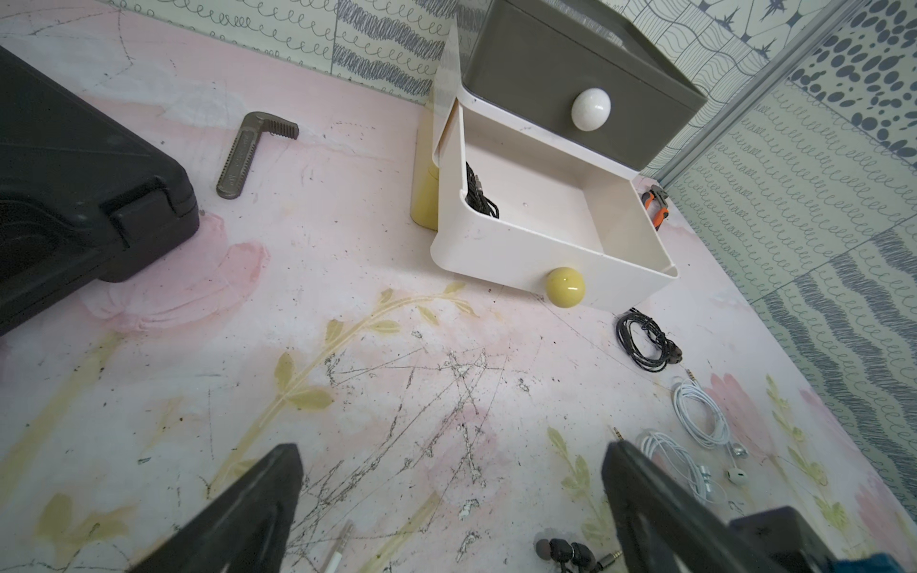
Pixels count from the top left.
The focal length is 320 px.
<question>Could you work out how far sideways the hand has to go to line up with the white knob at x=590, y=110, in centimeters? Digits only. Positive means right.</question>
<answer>10.7</answer>
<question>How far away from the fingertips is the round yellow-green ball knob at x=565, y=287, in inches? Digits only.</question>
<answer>6.6</answer>
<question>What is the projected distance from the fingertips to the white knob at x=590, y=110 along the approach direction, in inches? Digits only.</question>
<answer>8.5</answer>
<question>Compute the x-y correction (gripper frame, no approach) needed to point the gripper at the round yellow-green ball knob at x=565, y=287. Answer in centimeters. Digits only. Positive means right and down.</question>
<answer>[8.2, 2.3]</answer>
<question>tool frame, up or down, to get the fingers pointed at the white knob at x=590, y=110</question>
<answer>up</answer>
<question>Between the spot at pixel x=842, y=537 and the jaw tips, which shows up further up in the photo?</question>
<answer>The jaw tips.</answer>
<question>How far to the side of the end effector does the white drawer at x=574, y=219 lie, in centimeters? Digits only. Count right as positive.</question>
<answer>13.4</answer>
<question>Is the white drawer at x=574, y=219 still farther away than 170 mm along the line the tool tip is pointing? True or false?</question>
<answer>True.</answer>
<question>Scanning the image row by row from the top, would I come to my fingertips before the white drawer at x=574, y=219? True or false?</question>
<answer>False.</answer>
